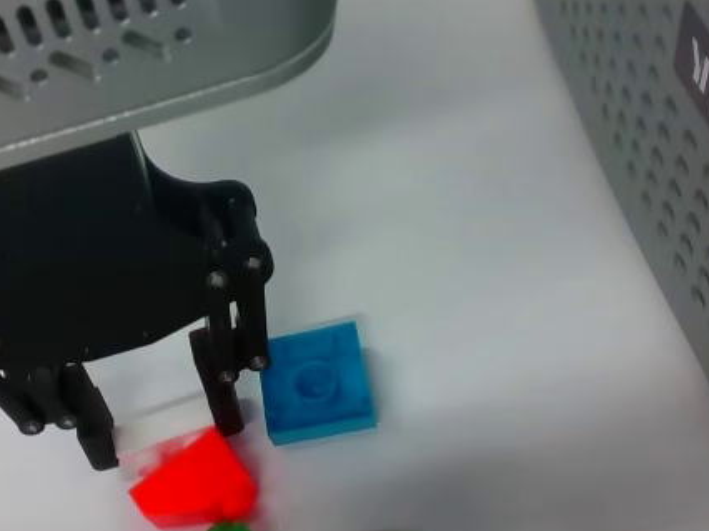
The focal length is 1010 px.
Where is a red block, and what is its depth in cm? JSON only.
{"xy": [202, 486], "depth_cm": 28.8}
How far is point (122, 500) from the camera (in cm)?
30.5
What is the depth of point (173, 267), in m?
0.221
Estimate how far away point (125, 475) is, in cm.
30.9
